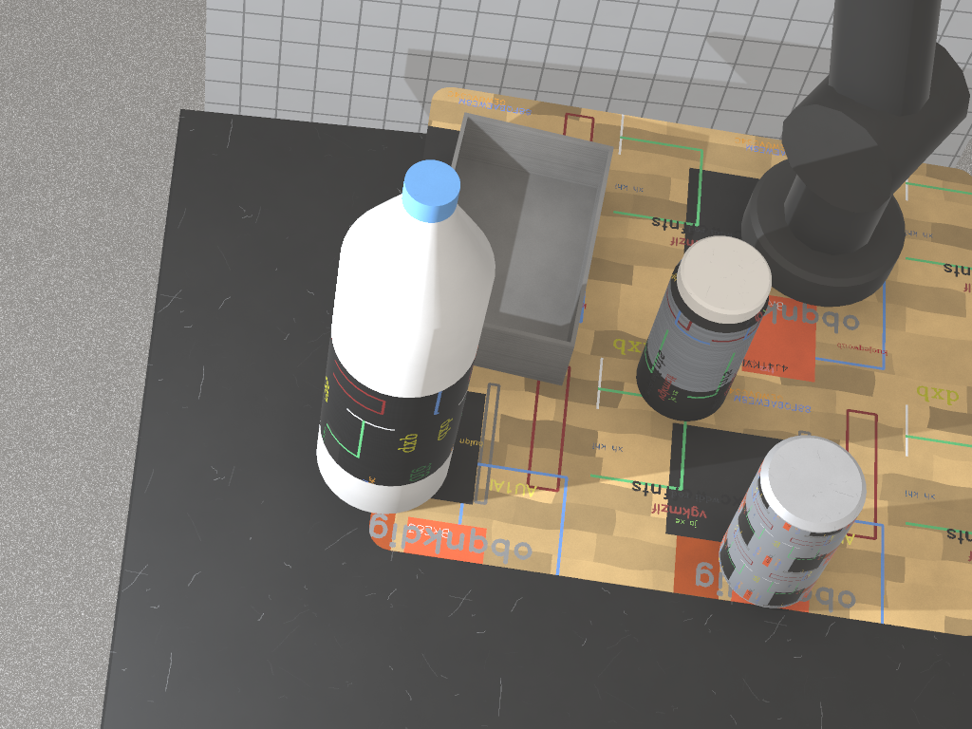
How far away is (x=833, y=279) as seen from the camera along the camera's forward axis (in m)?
1.454

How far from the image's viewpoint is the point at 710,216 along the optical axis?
59.45 inches

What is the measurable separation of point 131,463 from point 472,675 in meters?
1.161

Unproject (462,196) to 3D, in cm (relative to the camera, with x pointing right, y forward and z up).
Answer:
(-1.6, 148.8, 11.9)

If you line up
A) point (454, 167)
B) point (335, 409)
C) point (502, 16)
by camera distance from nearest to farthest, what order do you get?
point (335, 409)
point (454, 167)
point (502, 16)

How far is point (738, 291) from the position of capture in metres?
1.308

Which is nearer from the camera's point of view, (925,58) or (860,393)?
(925,58)

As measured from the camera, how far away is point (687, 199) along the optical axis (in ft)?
4.970

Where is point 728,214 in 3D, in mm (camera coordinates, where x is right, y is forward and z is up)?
(175, 1513, 109)

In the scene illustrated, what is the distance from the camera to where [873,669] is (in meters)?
1.347

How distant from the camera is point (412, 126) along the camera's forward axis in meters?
2.058

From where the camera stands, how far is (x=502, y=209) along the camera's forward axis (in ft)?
4.877

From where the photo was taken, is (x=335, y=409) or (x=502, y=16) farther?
(x=502, y=16)

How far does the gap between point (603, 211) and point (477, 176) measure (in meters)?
0.093

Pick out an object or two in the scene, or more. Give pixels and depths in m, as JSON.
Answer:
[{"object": "jar", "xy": [703, 327], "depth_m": 1.315}, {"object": "bottle", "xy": [402, 344], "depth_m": 1.173}]

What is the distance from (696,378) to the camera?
4.477 feet

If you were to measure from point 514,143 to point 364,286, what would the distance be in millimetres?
352

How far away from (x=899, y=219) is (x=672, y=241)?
0.528ft
